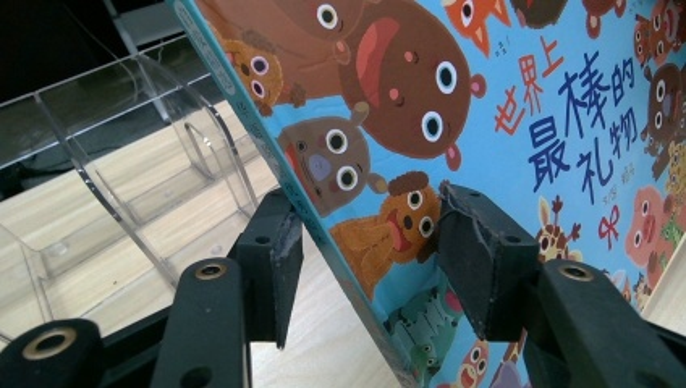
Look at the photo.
Q: what is distance of the spot at (369, 25) to the camera
Reply in plain English.
A: About 8.7 centimeters from the camera.
Q: When you look at this photo, can you tell me which of the two, the spot at (191, 147) or the spot at (567, 186), is positioned farther away from the camera that took it? Reply in plain English.
A: The spot at (191, 147).
Q: What's the camera's distance to the spot at (136, 353)? Reply in plain English.
A: Looks like 6.0 centimeters.
Q: From the camera's point of view, how much farther is the spot at (685, 141) than the spot at (379, 76)? Reply in plain English.
A: The spot at (685, 141) is farther by 13.7 centimeters.
Q: Tell me if the spot at (235, 57) is nearer to the camera than 16 centimeters. Yes or no?
A: Yes
